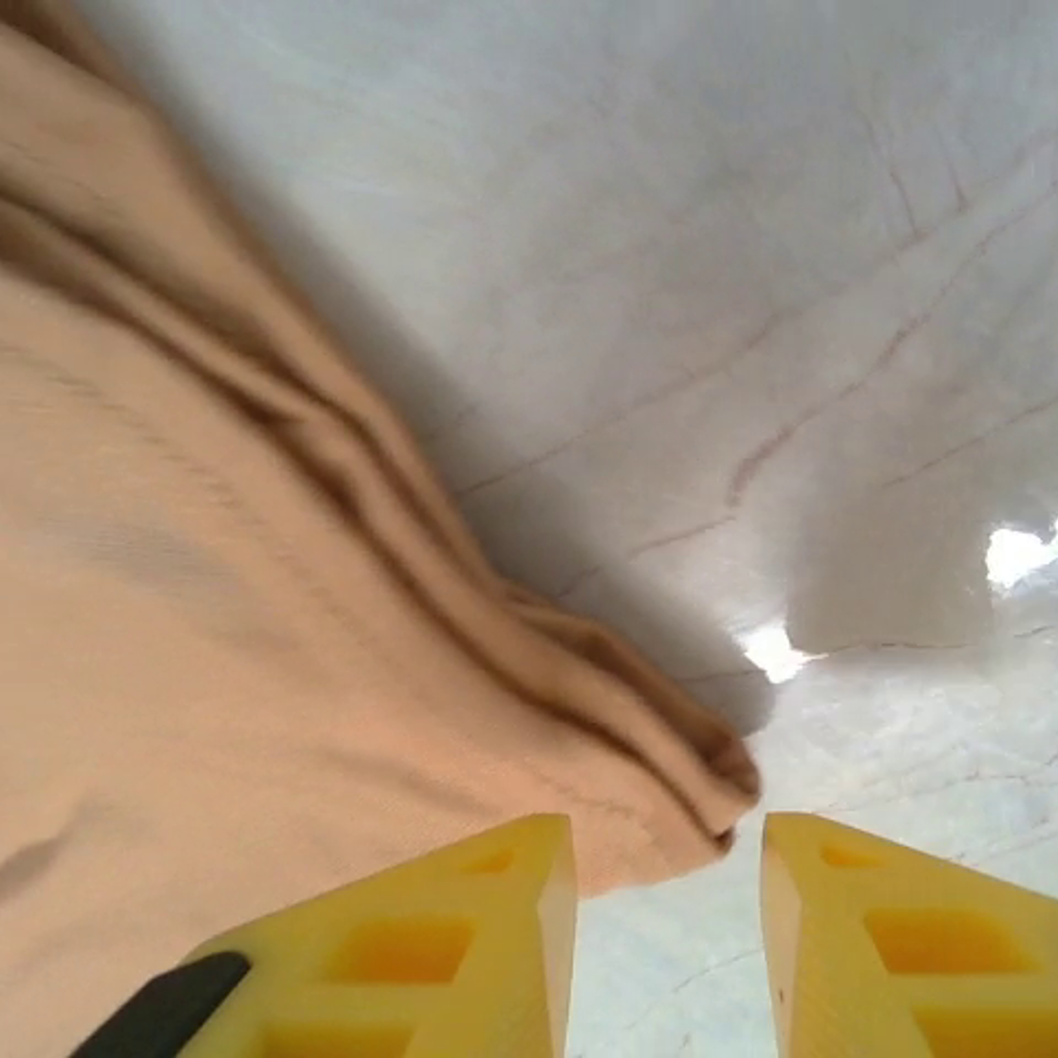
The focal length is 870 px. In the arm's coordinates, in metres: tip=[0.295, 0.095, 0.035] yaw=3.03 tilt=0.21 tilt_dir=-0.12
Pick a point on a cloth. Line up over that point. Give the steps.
Cloth: at (252, 677)
Where the gripper would land: (692, 751)
Gap right in the image ≈ -0.062 m
Gap up in the image ≈ 0.003 m
Image right, in the arm's axes = (cos(yaw), sin(yaw)) = (cos(3.03), sin(3.03)) = (-0.994, 0.111)
Image up, in the arm's axes = (-sin(yaw), cos(yaw)) = (-0.111, -0.994)
Move = gap right × image right + gap up × image up = -0.062 × (-0.994, 0.111) + 0.003 × (-0.111, -0.994) = (0.061, -0.010) m
Goal = tip + move = (0.295, 0.095) + (0.061, -0.010) = (0.356, 0.085) m
Length of the move = √(0.061² + (-0.010)²) = 0.062 m
Lined up before moving (within 0.02 m)? 0.062 ≥ 0.02, so no
